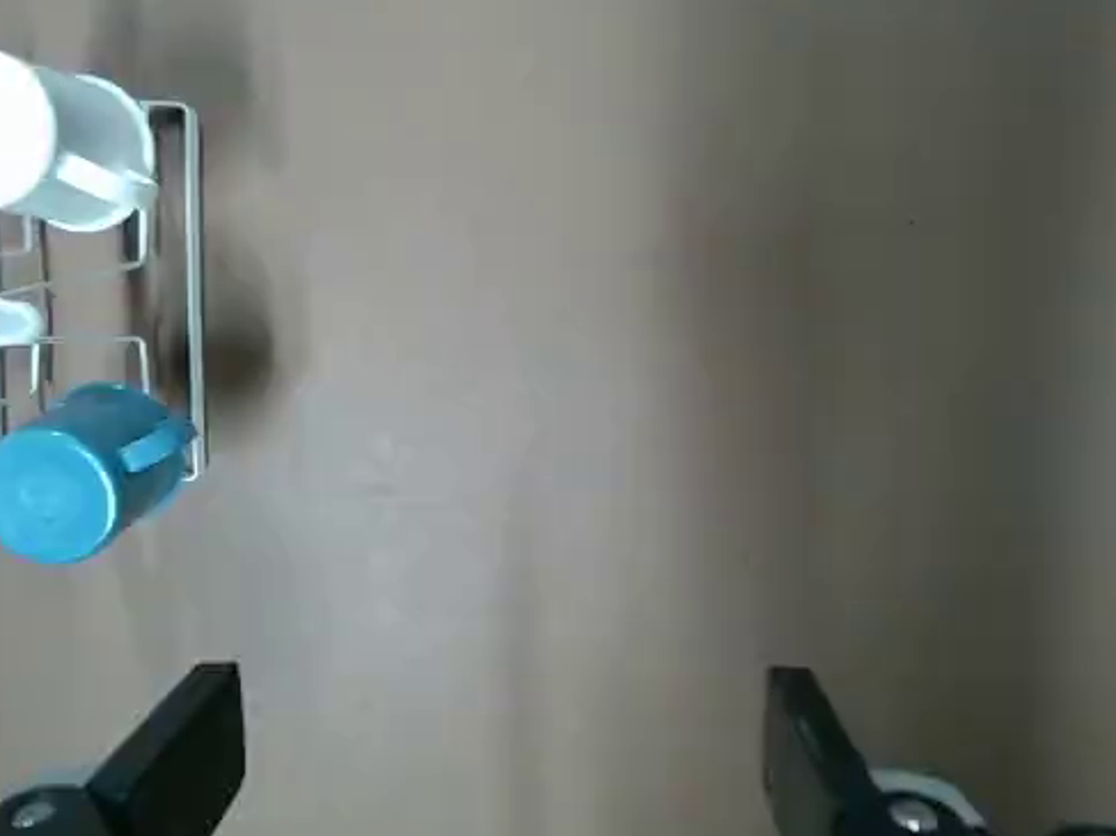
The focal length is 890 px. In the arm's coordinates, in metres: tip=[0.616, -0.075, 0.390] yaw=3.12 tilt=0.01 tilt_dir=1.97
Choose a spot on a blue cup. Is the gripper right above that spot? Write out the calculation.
Blue cup: pixel (97, 461)
Going straight down, the gripper lands at: (552, 390)
Offset right in the picture ≈ -0.197 m
Offset up in the picture ≈ -0.010 m
Picture right, in the arm's axes = (cos(yaw), sin(yaw)) = (cos(3.12), sin(3.12)) = (-1.000, 0.022)
Picture up, in the arm's axes = (-sin(yaw), cos(yaw)) = (-0.022, -1.000)
Move = offset right × picture right + offset up × picture up = -0.197 × (-1.000, 0.022) + (-0.010) × (-0.022, -1.000) = (0.197, 0.006) m
Goal = tip + move = (0.616, -0.075) + (0.197, 0.006) = (0.813, -0.069) m
Length of the move = √(0.197² + 0.006²) = 0.197 m
Lined up (within 0.02 m)? 0.197 ≥ 0.02, so no
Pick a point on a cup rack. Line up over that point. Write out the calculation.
Cup rack: pixel (10, 321)
Going straight down, the gripper lands at: (552, 390)
Offset right in the picture ≈ -0.234 m
Offset up in the picture ≈ 0.051 m
Picture right, in the arm's axes = (cos(yaw), sin(yaw)) = (cos(3.12), sin(3.12)) = (-1.000, 0.022)
Picture up, in the arm's axes = (-sin(yaw), cos(yaw)) = (-0.022, -1.000)
Move = offset right × picture right + offset up × picture up = -0.234 × (-1.000, 0.022) + 0.051 × (-0.022, -1.000) = (0.233, -0.056) m
Goal = tip + move = (0.616, -0.075) + (0.233, -0.056) = (0.849, -0.131) m
Length of the move = √(0.233² + (-0.056)²) = 0.240 m
Lined up to begin with (within 0.02 m)? 0.240 ≥ 0.02, so no
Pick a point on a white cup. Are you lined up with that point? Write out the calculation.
White cup: pixel (19, 138)
Going straight down, the gripper lands at: (552, 390)
Offset right in the picture ≈ -0.219 m
Offset up in the picture ≈ 0.128 m
Picture right, in the arm's axes = (cos(yaw), sin(yaw)) = (cos(3.12), sin(3.12)) = (-1.000, 0.022)
Picture up, in the arm's axes = (-sin(yaw), cos(yaw)) = (-0.022, -1.000)
Move = offset right × picture right + offset up × picture up = -0.219 × (-1.000, 0.022) + 0.128 × (-0.022, -1.000) = (0.216, -0.133) m
Goal = tip + move = (0.616, -0.075) + (0.216, -0.133) = (0.832, -0.208) m
Length of the move = √(0.216² + (-0.133)²) = 0.254 m
Lined up (within 0.02 m)? 0.254 ≥ 0.02, so no
